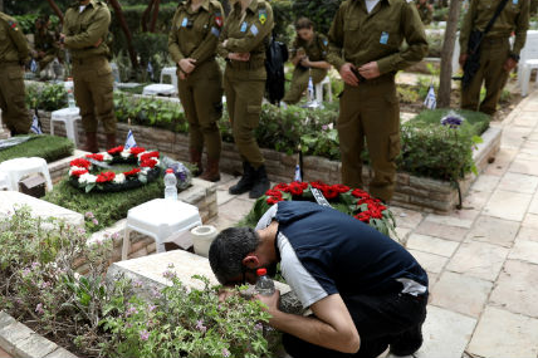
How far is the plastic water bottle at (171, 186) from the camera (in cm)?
348.0
